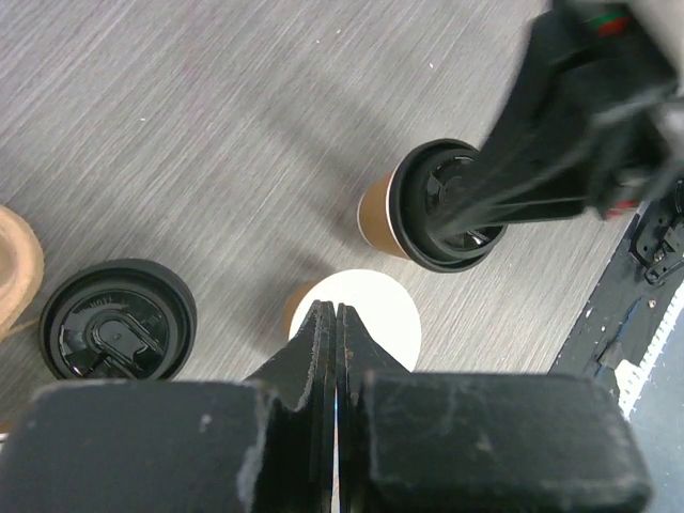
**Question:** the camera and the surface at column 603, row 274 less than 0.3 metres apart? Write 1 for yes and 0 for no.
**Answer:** 0

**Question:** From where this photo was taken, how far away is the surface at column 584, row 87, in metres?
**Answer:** 0.137

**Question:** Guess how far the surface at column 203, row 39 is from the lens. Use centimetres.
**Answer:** 31.5

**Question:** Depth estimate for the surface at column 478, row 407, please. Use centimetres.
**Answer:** 3.3

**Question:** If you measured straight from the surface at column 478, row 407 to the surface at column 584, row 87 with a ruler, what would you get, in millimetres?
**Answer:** 143

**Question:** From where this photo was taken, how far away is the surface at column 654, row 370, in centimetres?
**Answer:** 48.3

